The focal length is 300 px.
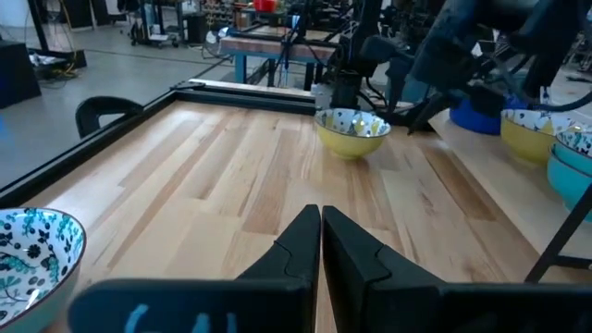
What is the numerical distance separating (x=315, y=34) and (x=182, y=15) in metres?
3.980

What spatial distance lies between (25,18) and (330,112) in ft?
15.842

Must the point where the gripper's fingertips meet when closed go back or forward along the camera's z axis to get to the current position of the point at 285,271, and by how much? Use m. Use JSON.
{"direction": "back", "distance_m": 0.049}

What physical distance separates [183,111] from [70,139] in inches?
88.77

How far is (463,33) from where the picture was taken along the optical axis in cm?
33.7

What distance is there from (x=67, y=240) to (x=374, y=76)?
617mm

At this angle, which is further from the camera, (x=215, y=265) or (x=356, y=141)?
(x=356, y=141)

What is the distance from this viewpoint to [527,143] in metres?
0.383

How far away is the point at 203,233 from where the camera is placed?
0.302 meters

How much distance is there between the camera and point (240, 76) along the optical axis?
5.494 ft

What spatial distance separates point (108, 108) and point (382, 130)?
45.4 cm

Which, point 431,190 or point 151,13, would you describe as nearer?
point 431,190

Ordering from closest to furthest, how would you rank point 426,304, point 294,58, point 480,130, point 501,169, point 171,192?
point 426,304
point 171,192
point 501,169
point 480,130
point 294,58

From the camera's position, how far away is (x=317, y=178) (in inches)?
16.43

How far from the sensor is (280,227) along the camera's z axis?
1.054 ft

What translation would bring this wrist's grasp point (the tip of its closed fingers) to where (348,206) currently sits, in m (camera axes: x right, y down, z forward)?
(0.051, 0.026, 0.255)

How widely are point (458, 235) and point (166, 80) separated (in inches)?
156.92

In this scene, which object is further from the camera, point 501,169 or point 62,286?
point 501,169

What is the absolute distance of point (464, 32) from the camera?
1.104 feet

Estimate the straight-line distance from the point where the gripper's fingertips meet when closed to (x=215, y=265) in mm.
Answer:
193

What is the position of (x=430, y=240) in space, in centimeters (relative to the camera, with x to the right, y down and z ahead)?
(14.4, 7.7, 32.4)

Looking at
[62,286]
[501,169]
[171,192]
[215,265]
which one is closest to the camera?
[62,286]

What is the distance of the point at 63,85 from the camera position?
324.0 centimetres

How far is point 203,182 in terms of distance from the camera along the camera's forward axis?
1.255ft

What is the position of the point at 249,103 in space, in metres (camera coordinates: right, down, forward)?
(-0.104, -0.142, 0.640)

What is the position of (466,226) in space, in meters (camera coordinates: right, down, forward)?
(0.200, 0.067, 0.353)

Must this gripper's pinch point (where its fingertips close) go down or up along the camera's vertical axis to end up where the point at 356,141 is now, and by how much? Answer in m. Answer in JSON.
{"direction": "up", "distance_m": 0.060}
